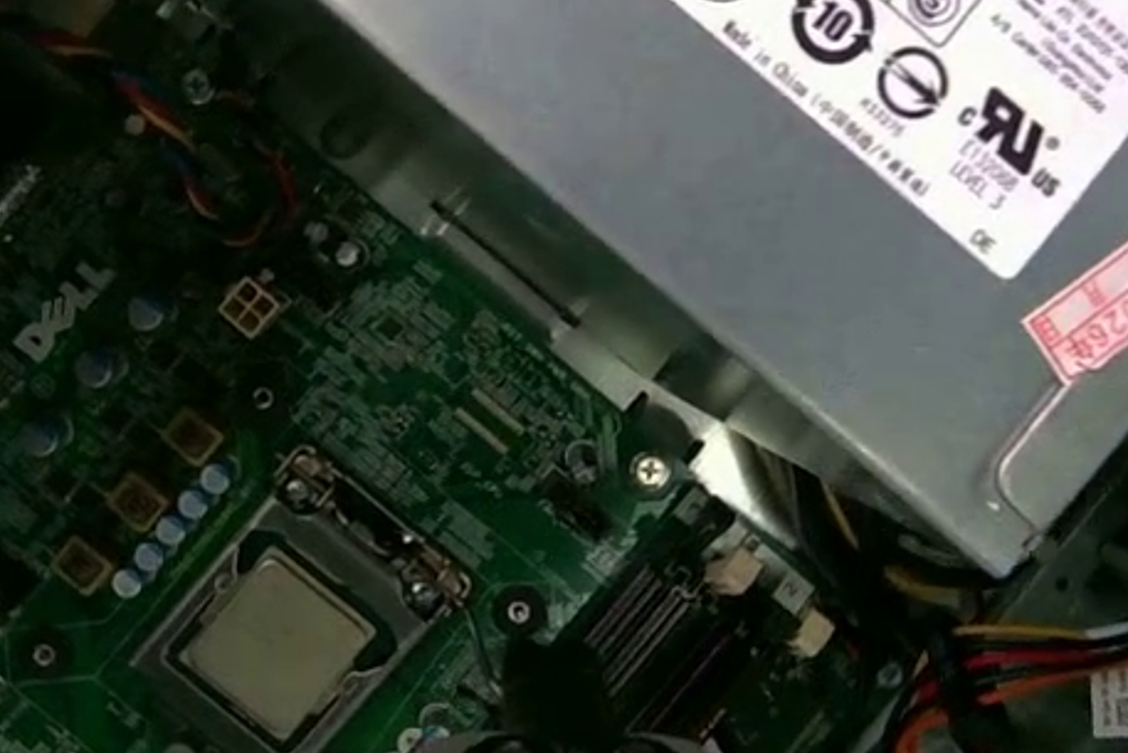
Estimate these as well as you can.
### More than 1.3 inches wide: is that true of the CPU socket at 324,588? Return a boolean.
True

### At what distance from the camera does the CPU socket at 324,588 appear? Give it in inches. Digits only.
8.5

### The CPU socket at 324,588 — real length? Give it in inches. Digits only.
2.5

